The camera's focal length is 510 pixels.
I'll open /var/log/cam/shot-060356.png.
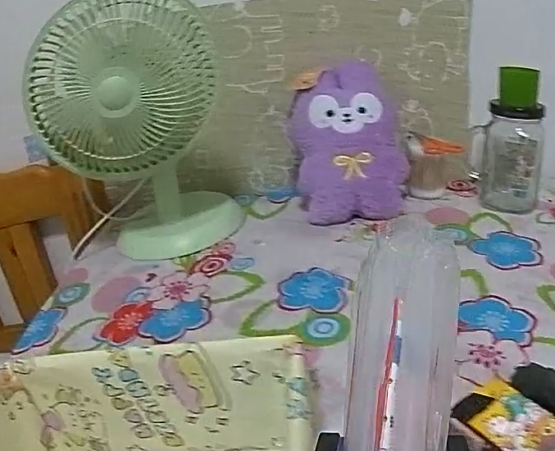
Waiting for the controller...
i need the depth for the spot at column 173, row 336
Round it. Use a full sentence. The depth of the spot at column 173, row 336 is 45 cm.
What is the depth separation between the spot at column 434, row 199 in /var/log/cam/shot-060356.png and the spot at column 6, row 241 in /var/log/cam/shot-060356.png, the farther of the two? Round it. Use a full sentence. From the camera, the spot at column 6, row 241 in /var/log/cam/shot-060356.png is more distant than the spot at column 434, row 199 in /var/log/cam/shot-060356.png by 12 cm.
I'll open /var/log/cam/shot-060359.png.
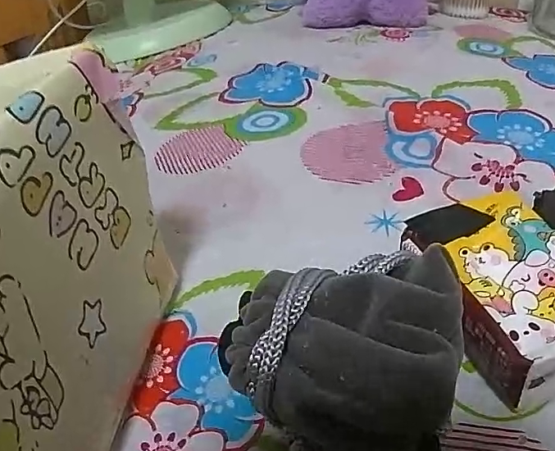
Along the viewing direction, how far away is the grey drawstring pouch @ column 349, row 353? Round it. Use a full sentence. The grey drawstring pouch @ column 349, row 353 is at a depth of 11 cm.
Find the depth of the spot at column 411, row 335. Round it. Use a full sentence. The z-distance from the camera to the spot at column 411, row 335 is 10 cm.
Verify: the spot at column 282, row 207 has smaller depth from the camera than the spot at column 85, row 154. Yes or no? No.
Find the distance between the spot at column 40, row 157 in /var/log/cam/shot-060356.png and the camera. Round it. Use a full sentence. The spot at column 40, row 157 in /var/log/cam/shot-060356.png appears at a camera distance of 74 cm.
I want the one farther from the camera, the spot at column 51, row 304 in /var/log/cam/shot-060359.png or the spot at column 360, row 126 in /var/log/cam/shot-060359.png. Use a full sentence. Checking the spot at column 51, row 304 in /var/log/cam/shot-060359.png against the spot at column 360, row 126 in /var/log/cam/shot-060359.png, the farther from the camera turns out to be the spot at column 360, row 126 in /var/log/cam/shot-060359.png.
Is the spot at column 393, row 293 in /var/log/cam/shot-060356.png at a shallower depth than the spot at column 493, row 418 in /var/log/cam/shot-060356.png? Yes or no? Yes.
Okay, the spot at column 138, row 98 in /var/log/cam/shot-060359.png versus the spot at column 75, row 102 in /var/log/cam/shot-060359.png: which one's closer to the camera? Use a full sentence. The nearer to the camera, of the spot at column 138, row 98 in /var/log/cam/shot-060359.png and the spot at column 75, row 102 in /var/log/cam/shot-060359.png, is the spot at column 75, row 102 in /var/log/cam/shot-060359.png.
